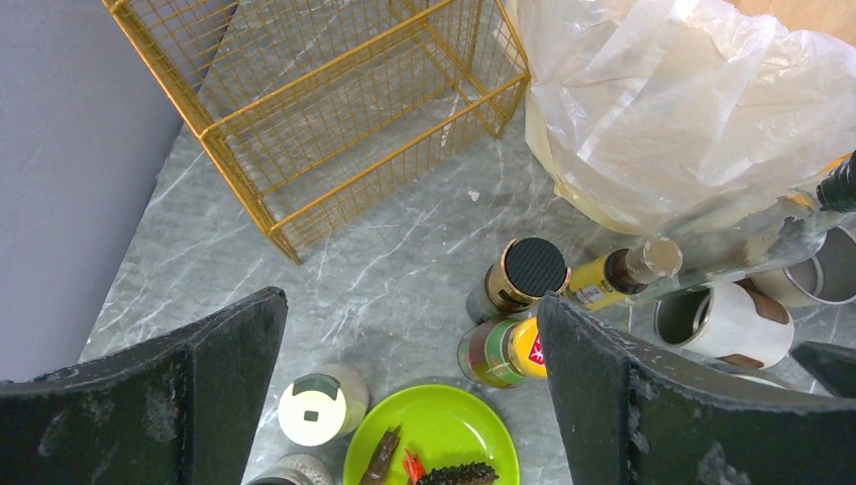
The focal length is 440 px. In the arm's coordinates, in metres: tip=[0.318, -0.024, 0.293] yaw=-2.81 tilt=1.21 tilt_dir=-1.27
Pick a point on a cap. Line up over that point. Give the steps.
Cap: pixel (313, 406)
Spot straight below the gripper: (396, 355)
Offset right in the picture ≈ -0.057 m
Offset up in the picture ≈ -0.043 m
Picture right, in the arm's axes = (cos(yaw), sin(yaw)) = (cos(-2.81), sin(-2.81)) = (-0.946, -0.326)
Picture up, in the arm's axes = (-sin(yaw), cos(yaw)) = (0.326, -0.946)
Move = offset right × picture right + offset up × picture up = -0.057 × (-0.946, -0.326) + (-0.043) × (0.326, -0.946) = (0.040, 0.059) m
Target = tip + move = (0.318, -0.024) + (0.040, 0.059) = (0.358, 0.035) m
Distance to move = √(0.040² + 0.059²) = 0.071 m
Lined up already (within 0.02 m)? 0.071 ≥ 0.02, so no
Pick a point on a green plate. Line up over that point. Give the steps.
Green plate: pixel (453, 428)
Spot straight below the gripper: (396, 355)
Offset right in the picture ≈ 0.054 m
Offset up in the picture ≈ -0.064 m
Picture right, in the arm's axes = (cos(yaw), sin(yaw)) = (cos(-2.81), sin(-2.81)) = (-0.946, -0.326)
Picture up, in the arm's axes = (-sin(yaw), cos(yaw)) = (0.326, -0.946)
Move = offset right × picture right + offset up × picture up = 0.054 × (-0.946, -0.326) + (-0.064) × (0.326, -0.946) = (-0.072, 0.043) m
Target = tip + move = (0.318, -0.024) + (-0.072, 0.043) = (0.246, 0.019) m
Distance to move = √((-0.072)² + 0.043²) = 0.084 m
Lined up already (within 0.02 m)? 0.084 ≥ 0.02, so no
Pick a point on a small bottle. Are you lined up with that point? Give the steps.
Small bottle: pixel (616, 277)
Spot straight below the gripper: (396, 355)
Offset right in the picture ≈ 0.164 m
Offset up in the picture ≈ 0.052 m
Picture right, in the arm's axes = (cos(yaw), sin(yaw)) = (cos(-2.81), sin(-2.81)) = (-0.946, -0.326)
Picture up, in the arm's axes = (-sin(yaw), cos(yaw)) = (0.326, -0.946)
Move = offset right × picture right + offset up × picture up = 0.164 × (-0.946, -0.326) + 0.052 × (0.326, -0.946) = (-0.138, -0.103) m
Target = tip + move = (0.318, -0.024) + (-0.138, -0.103) = (0.180, -0.127) m
Distance to move = √((-0.138)² + (-0.103)²) = 0.172 m
Lined up (within 0.02 m)? 0.172 ≥ 0.02, so no
